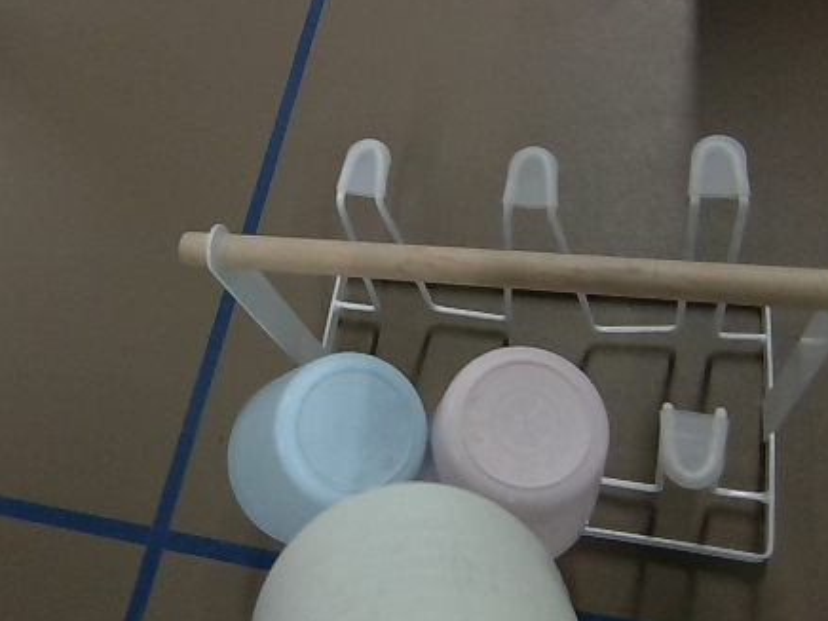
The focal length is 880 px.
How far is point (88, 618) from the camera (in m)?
0.46
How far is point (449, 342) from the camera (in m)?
0.48
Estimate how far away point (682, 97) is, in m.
0.52
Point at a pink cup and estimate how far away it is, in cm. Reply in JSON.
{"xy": [521, 420], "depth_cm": 29.9}
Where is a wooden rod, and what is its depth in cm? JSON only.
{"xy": [625, 278], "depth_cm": 29.5}
